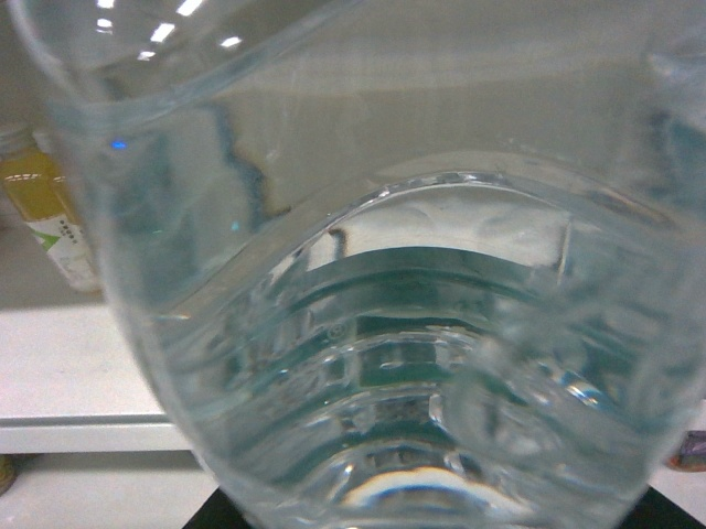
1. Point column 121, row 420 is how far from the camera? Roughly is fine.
36 cm
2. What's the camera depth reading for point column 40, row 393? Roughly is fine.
39 cm
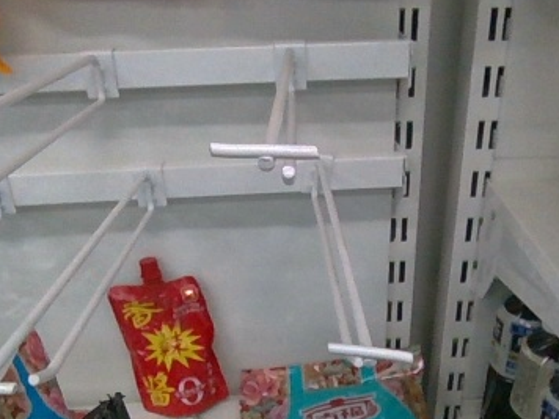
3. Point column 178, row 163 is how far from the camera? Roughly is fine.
57 cm
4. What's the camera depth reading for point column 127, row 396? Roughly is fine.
68 cm
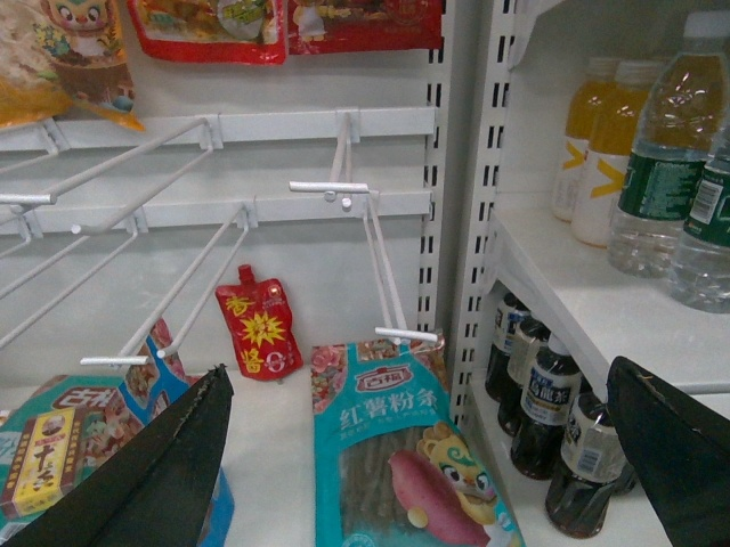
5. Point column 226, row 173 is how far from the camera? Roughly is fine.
53 cm
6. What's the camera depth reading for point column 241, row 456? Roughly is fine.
55 cm
